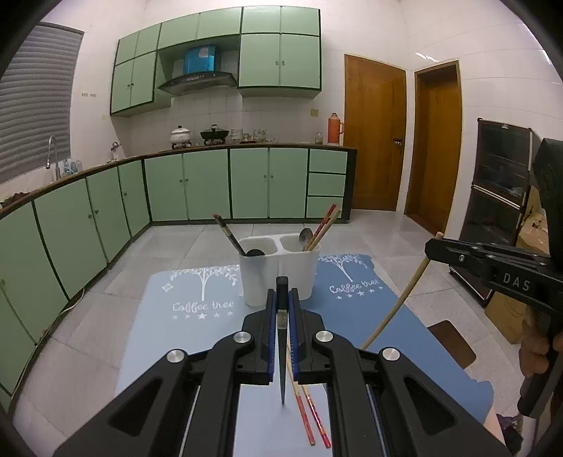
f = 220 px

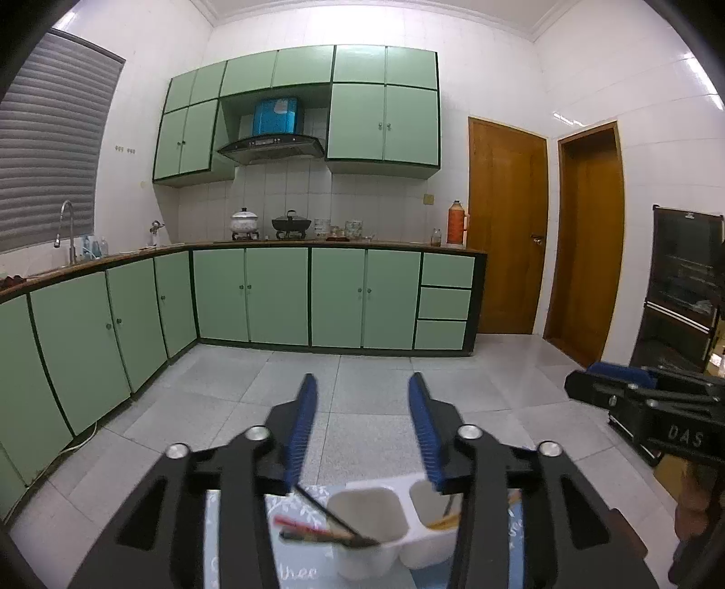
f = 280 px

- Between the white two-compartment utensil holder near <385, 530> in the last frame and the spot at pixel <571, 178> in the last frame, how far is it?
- Around 303.4 centimeters, point to point.
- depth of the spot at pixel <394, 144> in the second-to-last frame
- About 234.0 centimeters.
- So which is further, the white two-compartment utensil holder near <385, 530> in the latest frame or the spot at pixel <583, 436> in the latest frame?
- The spot at pixel <583, 436> in the latest frame is further.
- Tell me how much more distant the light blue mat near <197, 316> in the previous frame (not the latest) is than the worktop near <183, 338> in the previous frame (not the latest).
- That's about 5.0 centimeters.
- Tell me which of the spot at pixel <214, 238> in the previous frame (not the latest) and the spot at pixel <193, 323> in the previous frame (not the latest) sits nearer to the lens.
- Closer: the spot at pixel <193, 323> in the previous frame (not the latest)
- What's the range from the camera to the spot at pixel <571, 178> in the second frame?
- About 191.6 centimeters.
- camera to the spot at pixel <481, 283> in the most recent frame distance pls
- Depth: 181.8 centimeters.
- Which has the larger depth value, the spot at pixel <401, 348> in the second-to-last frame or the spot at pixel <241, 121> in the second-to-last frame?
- My answer is the spot at pixel <241, 121> in the second-to-last frame.
